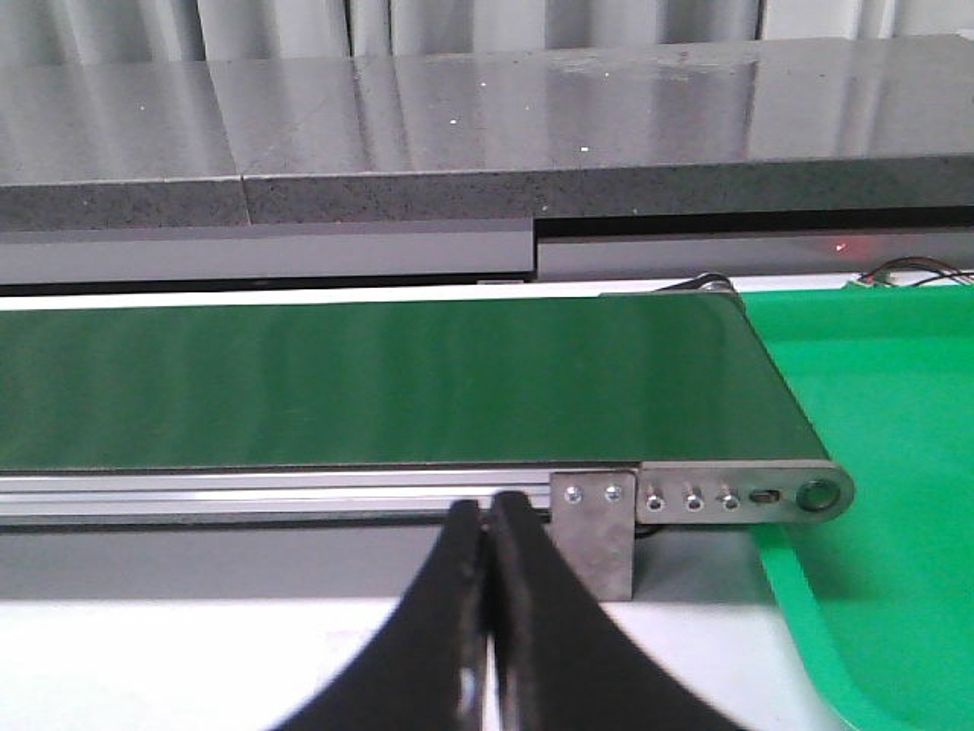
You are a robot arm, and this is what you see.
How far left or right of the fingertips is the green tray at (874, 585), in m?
right 0.161 m
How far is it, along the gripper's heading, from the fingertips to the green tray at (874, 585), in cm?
16.6 cm
